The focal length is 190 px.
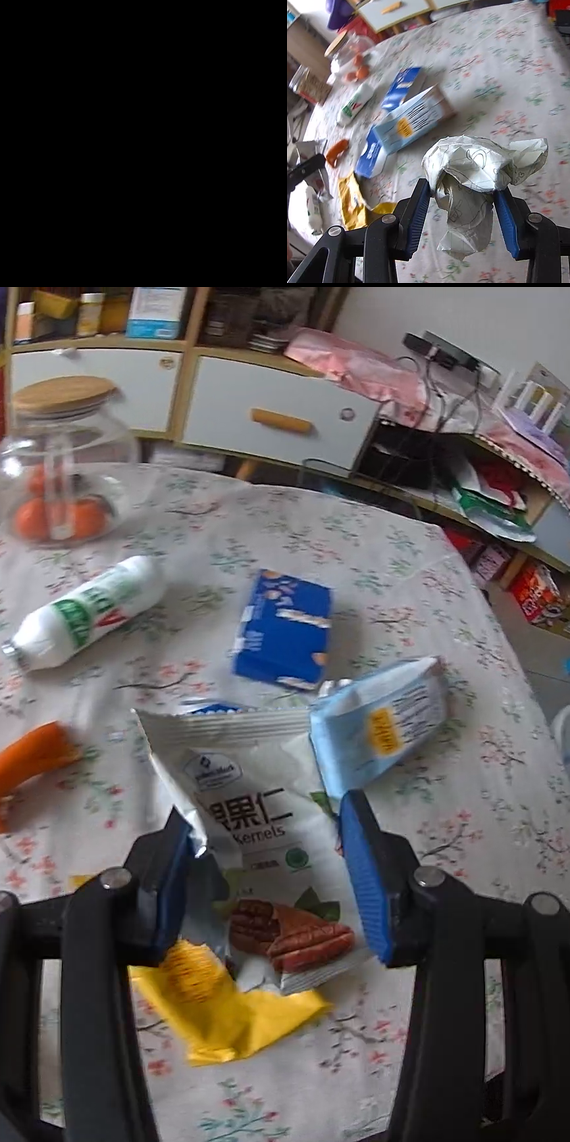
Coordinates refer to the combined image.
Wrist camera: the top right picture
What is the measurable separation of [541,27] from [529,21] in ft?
0.101

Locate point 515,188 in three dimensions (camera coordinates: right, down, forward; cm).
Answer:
(9.7, 5.5, 19.2)

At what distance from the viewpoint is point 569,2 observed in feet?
1.642

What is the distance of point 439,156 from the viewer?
0.371 ft

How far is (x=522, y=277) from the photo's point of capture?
0.144 m

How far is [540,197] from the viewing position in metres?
0.173

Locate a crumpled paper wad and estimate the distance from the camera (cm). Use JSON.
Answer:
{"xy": [476, 165], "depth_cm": 10.0}

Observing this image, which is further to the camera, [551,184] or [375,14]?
[375,14]

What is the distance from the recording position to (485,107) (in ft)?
0.842

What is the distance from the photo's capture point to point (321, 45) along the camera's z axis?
1.419 metres

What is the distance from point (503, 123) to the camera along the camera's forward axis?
232mm

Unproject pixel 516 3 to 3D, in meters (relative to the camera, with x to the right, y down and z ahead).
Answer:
(0.190, -0.326, 0.316)

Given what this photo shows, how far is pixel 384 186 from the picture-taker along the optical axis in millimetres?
292

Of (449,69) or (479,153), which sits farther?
(449,69)

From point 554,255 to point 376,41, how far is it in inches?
49.97

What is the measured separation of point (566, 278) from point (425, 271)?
0.562 ft

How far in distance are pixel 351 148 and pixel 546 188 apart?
354 mm

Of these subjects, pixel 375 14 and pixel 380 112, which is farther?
pixel 375 14
